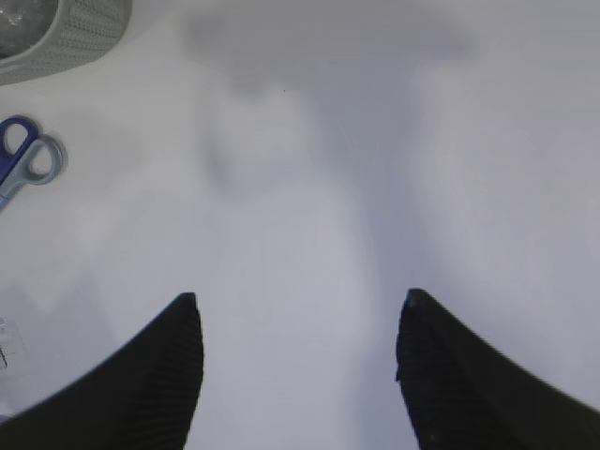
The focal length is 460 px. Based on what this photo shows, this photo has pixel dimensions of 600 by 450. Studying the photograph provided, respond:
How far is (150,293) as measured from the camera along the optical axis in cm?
34.2

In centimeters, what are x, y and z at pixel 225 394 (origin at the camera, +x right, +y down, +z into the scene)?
(-5.8, 14.1, 34.9)

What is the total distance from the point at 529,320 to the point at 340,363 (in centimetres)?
13.3

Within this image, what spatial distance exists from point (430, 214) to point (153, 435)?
256mm

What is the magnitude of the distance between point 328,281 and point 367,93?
0.132 metres

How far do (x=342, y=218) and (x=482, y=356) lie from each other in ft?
0.766

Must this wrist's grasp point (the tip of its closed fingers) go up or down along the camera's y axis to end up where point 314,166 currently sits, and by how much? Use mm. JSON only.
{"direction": "up", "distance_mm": 53}

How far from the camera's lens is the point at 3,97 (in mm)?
329

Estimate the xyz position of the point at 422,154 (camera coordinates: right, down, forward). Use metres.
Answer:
(0.080, -0.035, 0.305)

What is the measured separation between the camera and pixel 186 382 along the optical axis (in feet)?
0.340

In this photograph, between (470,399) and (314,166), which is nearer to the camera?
(470,399)

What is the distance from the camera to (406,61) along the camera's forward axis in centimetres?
29.6

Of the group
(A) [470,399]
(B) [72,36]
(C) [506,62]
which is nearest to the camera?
(A) [470,399]

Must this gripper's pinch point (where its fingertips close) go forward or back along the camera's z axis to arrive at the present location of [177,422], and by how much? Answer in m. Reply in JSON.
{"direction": "back", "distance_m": 0.023}

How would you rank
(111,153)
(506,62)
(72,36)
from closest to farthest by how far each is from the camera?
(72,36) → (506,62) → (111,153)

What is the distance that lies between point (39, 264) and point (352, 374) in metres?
0.246

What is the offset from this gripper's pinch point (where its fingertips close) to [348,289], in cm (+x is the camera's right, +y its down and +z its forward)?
(3.4, 3.3, 20.4)

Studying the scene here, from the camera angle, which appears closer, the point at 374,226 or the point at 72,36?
the point at 72,36

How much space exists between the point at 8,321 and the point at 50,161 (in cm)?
13.1

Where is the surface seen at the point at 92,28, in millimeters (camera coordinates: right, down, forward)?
(-117, -100, 260)

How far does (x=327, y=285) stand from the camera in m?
0.327

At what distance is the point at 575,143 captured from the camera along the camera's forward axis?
29.4 centimetres

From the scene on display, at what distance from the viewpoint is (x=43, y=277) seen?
1.143 feet

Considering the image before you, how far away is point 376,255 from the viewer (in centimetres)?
31.9

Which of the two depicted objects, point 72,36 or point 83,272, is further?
point 83,272

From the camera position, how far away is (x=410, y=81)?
0.298 meters

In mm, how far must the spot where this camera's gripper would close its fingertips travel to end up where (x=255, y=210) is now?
206
